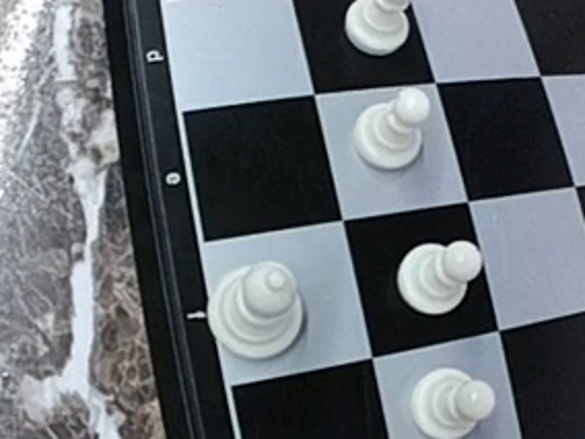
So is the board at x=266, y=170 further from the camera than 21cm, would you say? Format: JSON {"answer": false}
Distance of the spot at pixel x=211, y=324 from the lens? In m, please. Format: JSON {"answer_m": 0.143}
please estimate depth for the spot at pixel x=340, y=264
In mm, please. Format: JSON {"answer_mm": 157}
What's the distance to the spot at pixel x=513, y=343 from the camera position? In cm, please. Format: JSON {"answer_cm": 15.8}
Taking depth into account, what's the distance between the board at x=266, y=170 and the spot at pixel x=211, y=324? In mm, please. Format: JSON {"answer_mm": 38}
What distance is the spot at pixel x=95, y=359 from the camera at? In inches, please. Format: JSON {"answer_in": 6.2}
